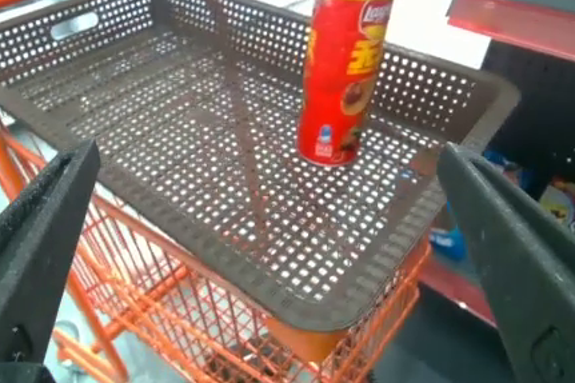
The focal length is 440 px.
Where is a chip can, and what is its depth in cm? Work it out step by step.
Position in the image: (348, 55)
Edge pixels: (306, 50), (381, 60)
Span in the image = sqrt((381 - 306)^2 + (60 - 50)^2) = 76 px
True span ≈ 6.2 cm
Distance from the camera = focal length * true span / span in the image = 440 * 6.2 / 76 = 35.9 cm
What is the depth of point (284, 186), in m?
0.423
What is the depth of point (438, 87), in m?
0.456
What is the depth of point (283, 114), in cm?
50.6
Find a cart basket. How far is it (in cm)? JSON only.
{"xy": [140, 15], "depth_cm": 64.7}
